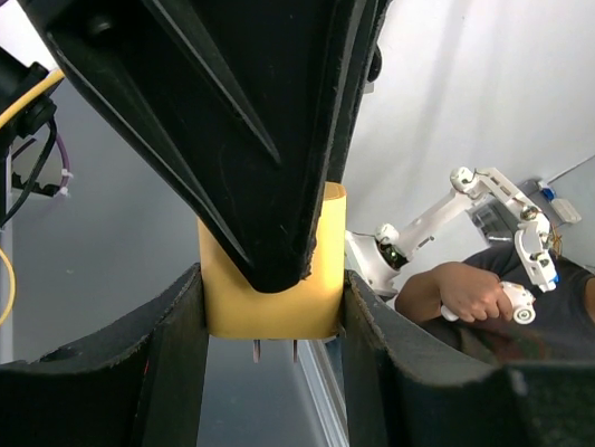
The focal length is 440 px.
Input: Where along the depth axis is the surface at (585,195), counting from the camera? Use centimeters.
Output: 200.1 cm
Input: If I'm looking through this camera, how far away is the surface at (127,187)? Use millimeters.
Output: 611 mm
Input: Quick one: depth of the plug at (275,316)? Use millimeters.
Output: 123 mm
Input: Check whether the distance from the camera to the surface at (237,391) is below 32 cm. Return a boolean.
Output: false
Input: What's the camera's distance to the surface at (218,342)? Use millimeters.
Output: 580 mm
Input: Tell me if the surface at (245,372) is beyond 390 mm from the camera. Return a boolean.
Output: true
